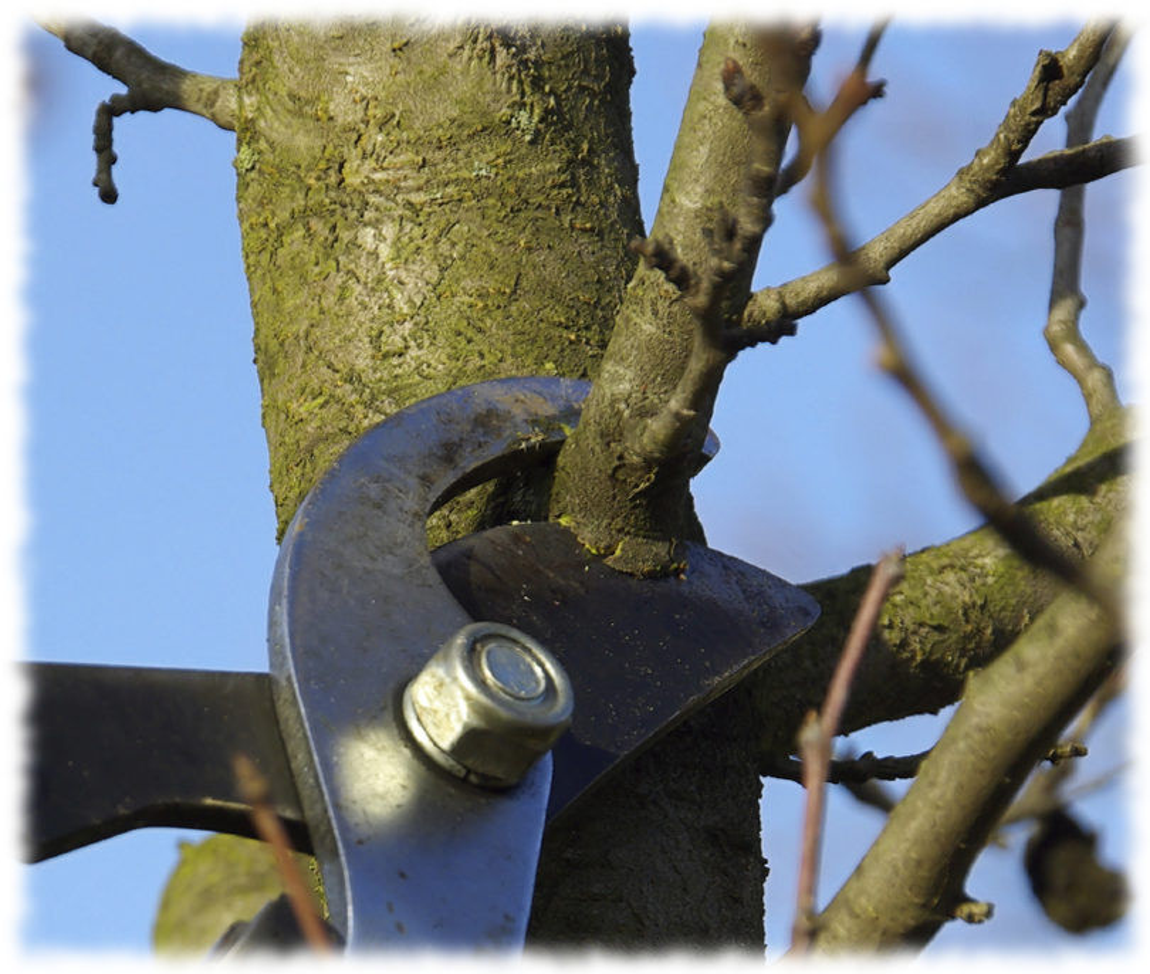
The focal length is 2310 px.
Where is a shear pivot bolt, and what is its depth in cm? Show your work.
Pixel: (489, 704)
Edge pixels: (418, 743), (558, 665)
Size in the image = sqrt((558 - 418)**2 + (743 - 665)**2) = 160 px
True size ~ 2.8 cm
Distance = focal length * true size / size in the image = 2310 * 2.8 / 160 = 40.4 cm
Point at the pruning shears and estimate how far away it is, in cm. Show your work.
Pixel: (412, 685)
Edge pixels: (31, 832), (764, 571)
Size in the image = sqrt((764 - 31)**2 + (832 - 571)**2) = 778 px
True size ~ 13.8 cm
Distance = focal length * true size / size in the image = 2310 * 13.8 / 778 = 41.0 cm
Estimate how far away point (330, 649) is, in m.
0.41
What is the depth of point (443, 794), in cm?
40.9
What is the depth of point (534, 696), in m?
0.40
